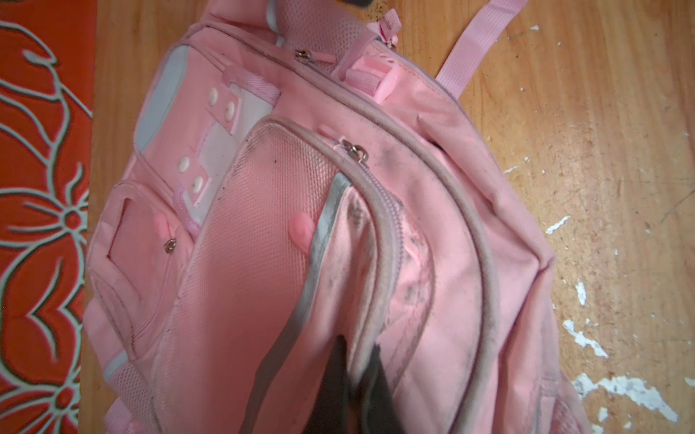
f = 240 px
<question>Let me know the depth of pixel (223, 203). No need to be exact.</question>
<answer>0.16 meters</answer>
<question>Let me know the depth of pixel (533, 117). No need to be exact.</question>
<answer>0.19 meters</answer>
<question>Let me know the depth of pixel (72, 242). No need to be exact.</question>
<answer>0.36 meters</answer>
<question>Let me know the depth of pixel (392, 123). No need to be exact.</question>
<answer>0.12 meters</answer>
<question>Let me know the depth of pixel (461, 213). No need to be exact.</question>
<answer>0.10 meters</answer>
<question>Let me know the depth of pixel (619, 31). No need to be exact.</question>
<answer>0.18 meters</answer>
